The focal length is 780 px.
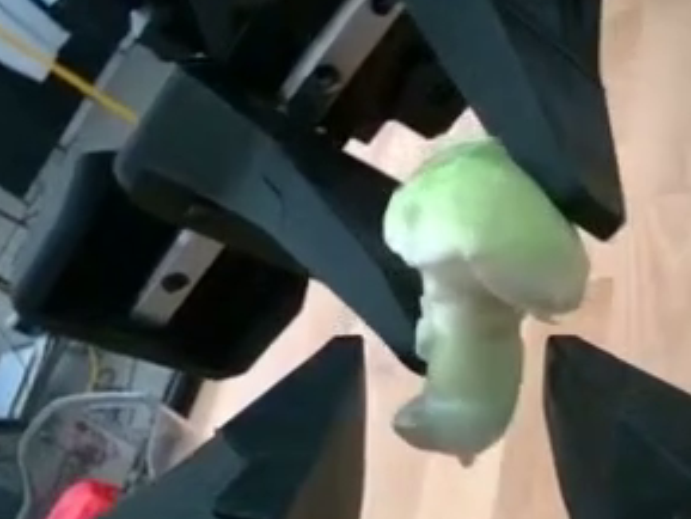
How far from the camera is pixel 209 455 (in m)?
0.073

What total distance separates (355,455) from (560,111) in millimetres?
51

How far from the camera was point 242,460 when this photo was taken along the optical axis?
72 mm

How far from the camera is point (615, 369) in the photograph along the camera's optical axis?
0.091 meters

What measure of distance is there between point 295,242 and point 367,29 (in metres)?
0.056

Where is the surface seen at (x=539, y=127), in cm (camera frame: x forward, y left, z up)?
(9.6, -2.4, 1.7)

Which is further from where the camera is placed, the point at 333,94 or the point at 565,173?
the point at 333,94

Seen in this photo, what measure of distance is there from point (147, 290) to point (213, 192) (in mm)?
47

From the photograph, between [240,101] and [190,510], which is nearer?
[190,510]

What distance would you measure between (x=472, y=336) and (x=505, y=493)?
29.3 cm

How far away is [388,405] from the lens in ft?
1.498

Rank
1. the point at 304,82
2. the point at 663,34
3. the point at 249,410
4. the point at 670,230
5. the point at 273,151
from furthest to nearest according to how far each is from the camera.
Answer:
1. the point at 663,34
2. the point at 670,230
3. the point at 304,82
4. the point at 273,151
5. the point at 249,410

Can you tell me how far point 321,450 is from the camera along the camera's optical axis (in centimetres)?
7.4

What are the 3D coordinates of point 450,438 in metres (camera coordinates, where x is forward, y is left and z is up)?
(0.093, -0.013, -0.022)

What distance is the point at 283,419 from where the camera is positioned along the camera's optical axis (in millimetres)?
80

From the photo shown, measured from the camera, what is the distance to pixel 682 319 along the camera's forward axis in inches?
13.54

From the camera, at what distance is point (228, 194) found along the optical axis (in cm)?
14.2

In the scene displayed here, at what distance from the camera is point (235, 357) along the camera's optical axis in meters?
0.202

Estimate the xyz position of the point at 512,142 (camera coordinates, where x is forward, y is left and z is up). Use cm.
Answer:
(9.9, -2.2, 1.5)

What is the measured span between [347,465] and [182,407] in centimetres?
53.6

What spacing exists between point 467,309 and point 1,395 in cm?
336.2

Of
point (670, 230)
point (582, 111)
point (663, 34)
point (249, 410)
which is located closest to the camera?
point (249, 410)

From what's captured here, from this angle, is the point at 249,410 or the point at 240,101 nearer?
the point at 249,410
